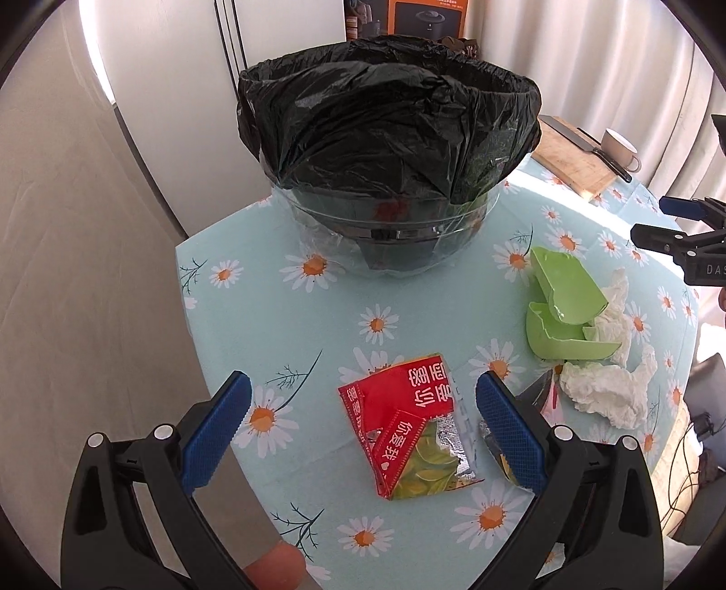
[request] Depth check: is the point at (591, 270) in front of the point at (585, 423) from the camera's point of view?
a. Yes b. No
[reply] b. No
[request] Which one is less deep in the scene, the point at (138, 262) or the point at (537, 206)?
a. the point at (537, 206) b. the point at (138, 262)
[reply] a. the point at (537, 206)
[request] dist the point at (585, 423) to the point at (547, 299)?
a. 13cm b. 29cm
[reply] a. 13cm
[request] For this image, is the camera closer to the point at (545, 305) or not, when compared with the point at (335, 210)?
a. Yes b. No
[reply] b. No
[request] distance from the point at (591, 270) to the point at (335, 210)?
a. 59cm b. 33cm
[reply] b. 33cm
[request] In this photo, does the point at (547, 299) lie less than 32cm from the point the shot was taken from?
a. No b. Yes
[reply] b. Yes
